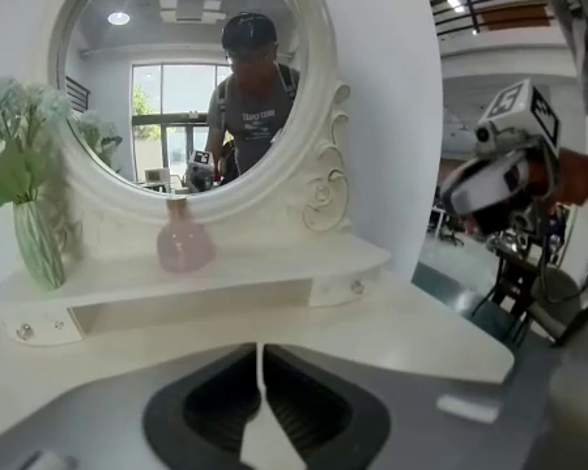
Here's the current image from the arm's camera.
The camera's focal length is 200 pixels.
Tell me whether the surface at 180,71 is closer to the camera than the surface at 303,242. (yes/no)
=> No
Along the viewing direction, how far away is the surface at 136,265? Report lengths in centimetres. Number only.
=> 24.8
The surface at 258,205 and the surface at 362,217: which is further from the camera?
=> surface at 362,217
Given 23 centimetres, is the surface at 235,251 nearer the camera than that? (yes/no)
=> No
